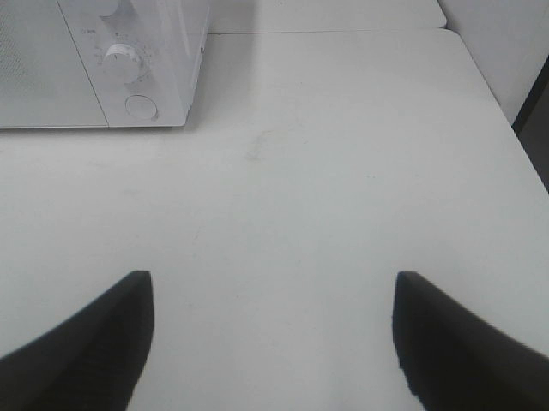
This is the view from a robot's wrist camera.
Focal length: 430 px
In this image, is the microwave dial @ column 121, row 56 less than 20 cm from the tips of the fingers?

no

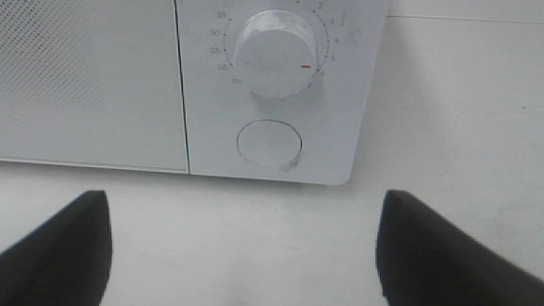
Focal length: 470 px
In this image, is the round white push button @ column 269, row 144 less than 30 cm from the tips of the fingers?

yes

